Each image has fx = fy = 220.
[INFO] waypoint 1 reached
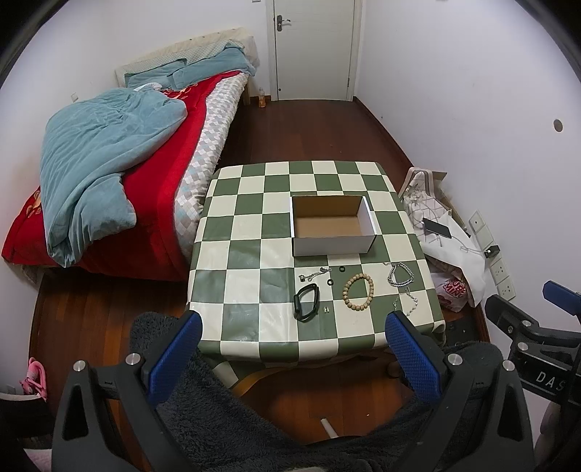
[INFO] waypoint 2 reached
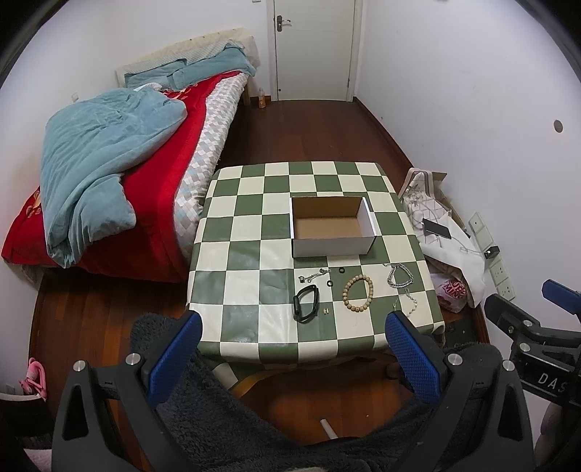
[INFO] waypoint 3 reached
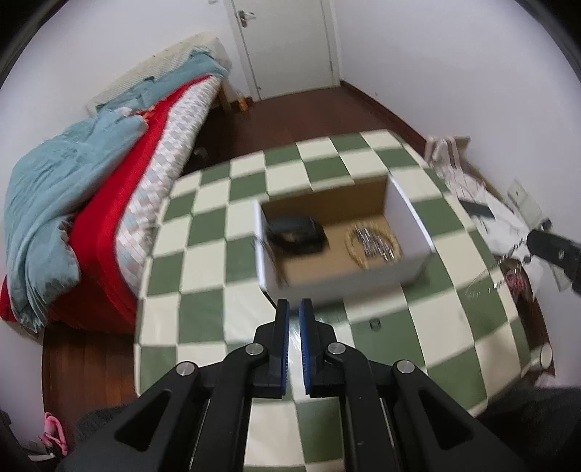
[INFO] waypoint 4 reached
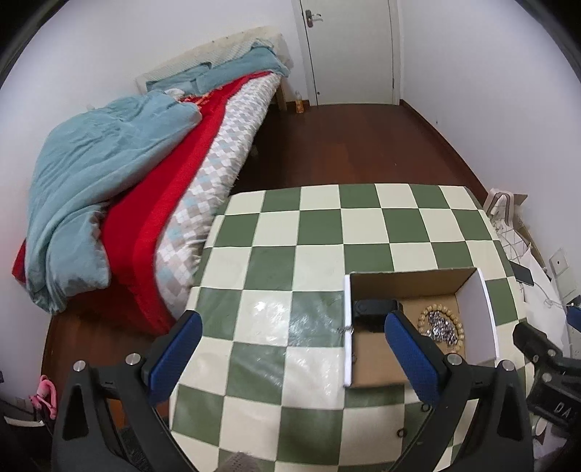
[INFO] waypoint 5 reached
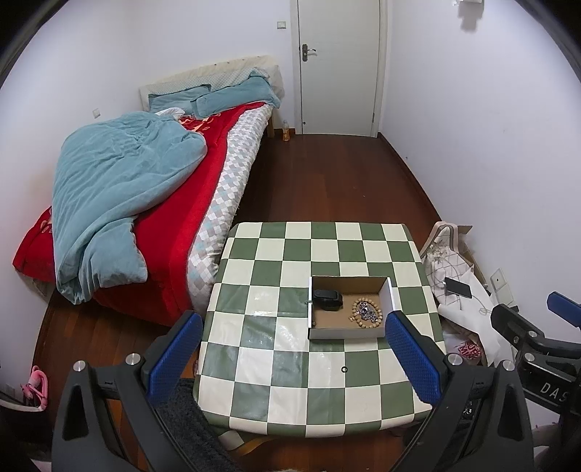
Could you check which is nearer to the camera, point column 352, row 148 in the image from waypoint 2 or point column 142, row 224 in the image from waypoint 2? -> Point column 142, row 224 in the image from waypoint 2.
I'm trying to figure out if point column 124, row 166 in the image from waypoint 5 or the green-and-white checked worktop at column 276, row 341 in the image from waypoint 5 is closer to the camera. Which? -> The green-and-white checked worktop at column 276, row 341 in the image from waypoint 5.
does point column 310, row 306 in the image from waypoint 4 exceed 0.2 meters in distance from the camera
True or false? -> True.
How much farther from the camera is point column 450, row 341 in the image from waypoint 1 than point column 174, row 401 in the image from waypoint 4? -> 0.505 meters.
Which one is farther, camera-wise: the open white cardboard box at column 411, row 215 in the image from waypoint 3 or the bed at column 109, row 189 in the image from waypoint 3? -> The bed.
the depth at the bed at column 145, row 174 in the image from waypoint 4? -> Approx. 0.519 meters.
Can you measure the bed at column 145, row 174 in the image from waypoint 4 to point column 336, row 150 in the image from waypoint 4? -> Approx. 1.155 meters.
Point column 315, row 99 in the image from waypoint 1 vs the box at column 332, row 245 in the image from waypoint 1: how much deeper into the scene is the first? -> Approx. 1.673 meters.
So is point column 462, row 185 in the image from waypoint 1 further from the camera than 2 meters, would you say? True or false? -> False.
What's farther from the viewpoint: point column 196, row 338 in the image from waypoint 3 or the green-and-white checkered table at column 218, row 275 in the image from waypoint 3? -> The green-and-white checkered table at column 218, row 275 in the image from waypoint 3.
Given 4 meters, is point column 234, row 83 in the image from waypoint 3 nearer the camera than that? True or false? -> True.
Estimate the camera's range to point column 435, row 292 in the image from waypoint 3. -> Approx. 0.238 meters.
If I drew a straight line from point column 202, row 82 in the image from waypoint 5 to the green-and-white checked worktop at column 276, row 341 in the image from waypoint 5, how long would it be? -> Approx. 2.405 meters.
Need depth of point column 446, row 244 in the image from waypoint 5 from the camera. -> Approx. 0.880 meters.
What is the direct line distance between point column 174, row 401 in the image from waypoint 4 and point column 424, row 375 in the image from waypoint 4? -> Approx. 0.326 meters.
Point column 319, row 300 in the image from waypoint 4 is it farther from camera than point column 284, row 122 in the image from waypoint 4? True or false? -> False.
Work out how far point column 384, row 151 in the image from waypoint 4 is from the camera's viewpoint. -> Approx. 1.261 meters.
